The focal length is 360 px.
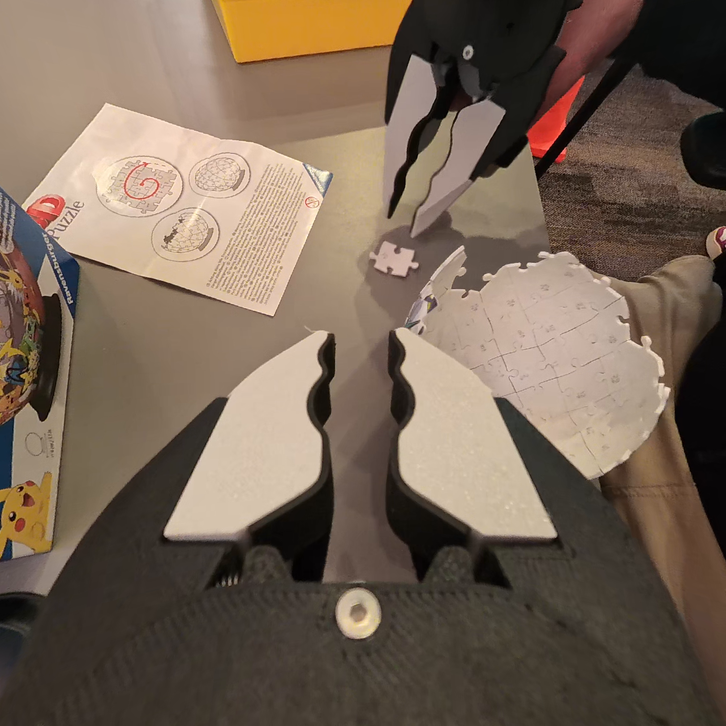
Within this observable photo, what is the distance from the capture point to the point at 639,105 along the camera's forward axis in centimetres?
155.8

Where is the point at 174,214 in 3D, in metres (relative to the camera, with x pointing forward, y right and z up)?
(0.285, -0.150, 0.117)

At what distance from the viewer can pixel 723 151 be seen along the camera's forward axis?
28.4 cm

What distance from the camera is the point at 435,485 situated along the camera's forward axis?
0.232 feet

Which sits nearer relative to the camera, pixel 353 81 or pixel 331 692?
pixel 331 692

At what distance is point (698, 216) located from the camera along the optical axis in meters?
1.359

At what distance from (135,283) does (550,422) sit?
30.1cm

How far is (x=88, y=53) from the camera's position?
1.097ft

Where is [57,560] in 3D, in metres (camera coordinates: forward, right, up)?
(0.200, -0.171, -0.110)

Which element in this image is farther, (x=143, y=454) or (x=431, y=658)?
(x=143, y=454)

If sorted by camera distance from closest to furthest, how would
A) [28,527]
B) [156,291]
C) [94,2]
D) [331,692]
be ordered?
[331,692], [28,527], [156,291], [94,2]

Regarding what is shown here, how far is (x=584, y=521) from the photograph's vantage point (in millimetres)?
65

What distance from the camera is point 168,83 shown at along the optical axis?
0.333 meters

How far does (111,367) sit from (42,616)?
8.88 inches

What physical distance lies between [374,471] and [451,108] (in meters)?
0.254

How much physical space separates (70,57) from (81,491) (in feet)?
1.278

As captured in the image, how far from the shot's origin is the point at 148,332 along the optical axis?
25.1 centimetres

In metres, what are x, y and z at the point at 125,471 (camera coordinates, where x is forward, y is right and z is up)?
(0.219, -0.145, -0.067)

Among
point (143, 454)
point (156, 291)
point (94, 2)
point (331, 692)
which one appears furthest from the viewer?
point (94, 2)

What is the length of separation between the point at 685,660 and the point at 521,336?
0.644 ft

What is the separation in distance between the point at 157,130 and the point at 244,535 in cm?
37.6

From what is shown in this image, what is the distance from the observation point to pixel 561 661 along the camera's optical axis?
4.5 cm

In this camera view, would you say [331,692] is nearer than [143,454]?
Yes
